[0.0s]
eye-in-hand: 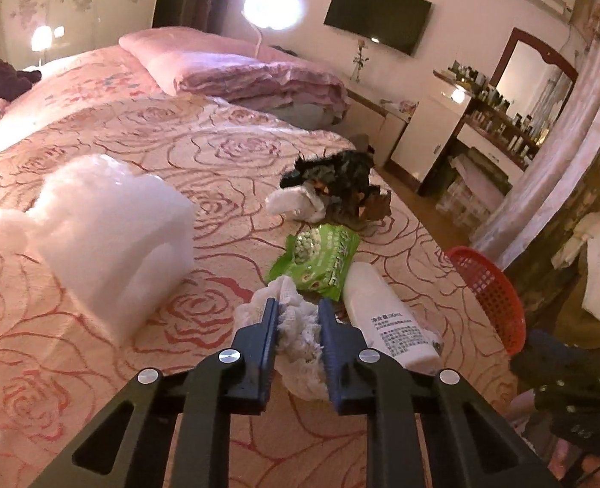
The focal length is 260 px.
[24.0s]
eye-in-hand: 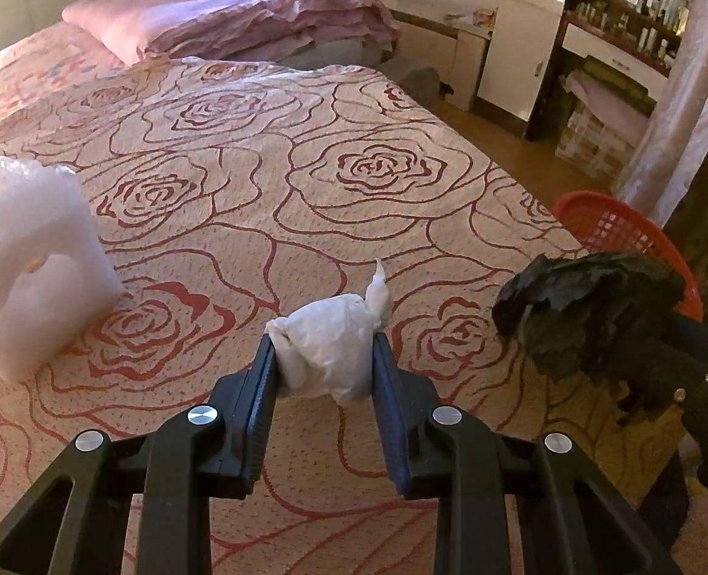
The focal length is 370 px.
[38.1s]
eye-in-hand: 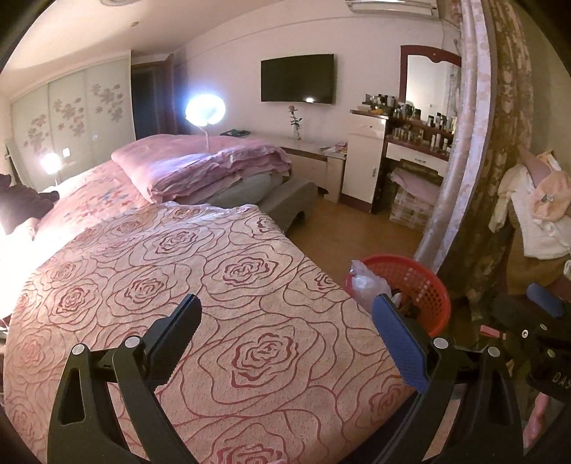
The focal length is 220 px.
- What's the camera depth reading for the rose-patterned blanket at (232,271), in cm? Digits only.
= 31.2
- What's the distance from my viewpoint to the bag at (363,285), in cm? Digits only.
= 33.4
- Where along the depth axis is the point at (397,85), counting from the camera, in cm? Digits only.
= 134.8
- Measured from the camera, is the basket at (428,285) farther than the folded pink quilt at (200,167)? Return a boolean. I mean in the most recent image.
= false
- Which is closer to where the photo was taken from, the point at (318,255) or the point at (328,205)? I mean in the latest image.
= point at (318,255)
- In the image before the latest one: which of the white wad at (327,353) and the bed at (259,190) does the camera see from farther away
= bed
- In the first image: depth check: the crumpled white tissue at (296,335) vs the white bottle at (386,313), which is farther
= white bottle
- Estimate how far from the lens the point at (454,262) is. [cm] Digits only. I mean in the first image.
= 39.7
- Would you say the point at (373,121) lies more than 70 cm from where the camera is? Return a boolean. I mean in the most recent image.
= true
